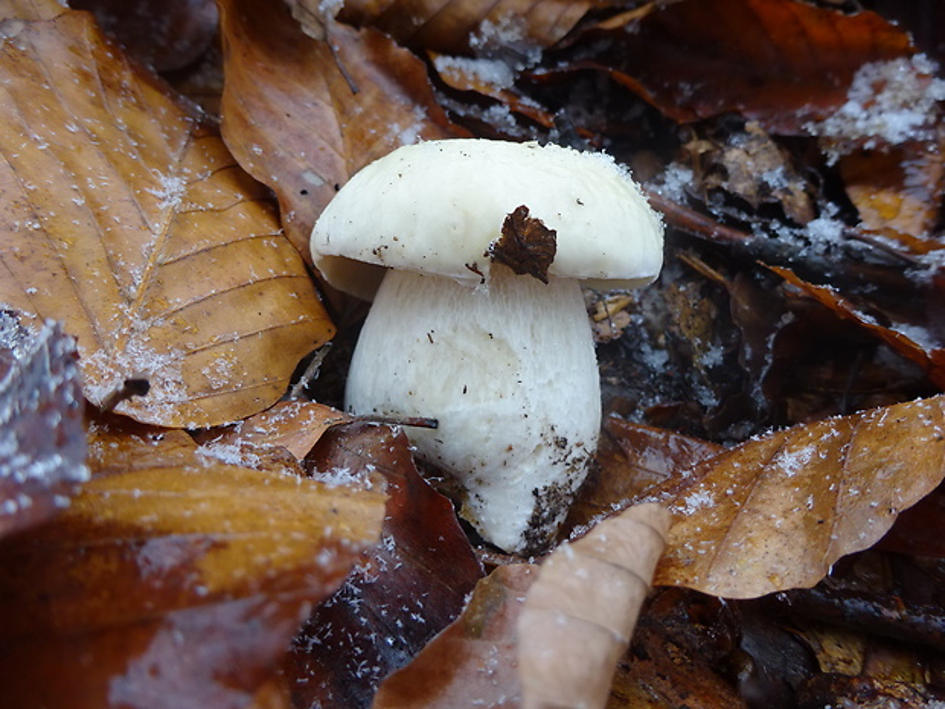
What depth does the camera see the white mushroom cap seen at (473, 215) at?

0.140m

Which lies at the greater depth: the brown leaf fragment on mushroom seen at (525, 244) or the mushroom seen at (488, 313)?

The mushroom

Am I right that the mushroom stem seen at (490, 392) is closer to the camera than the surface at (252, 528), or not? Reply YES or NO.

NO

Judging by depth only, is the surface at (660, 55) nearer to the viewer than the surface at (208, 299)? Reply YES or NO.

NO

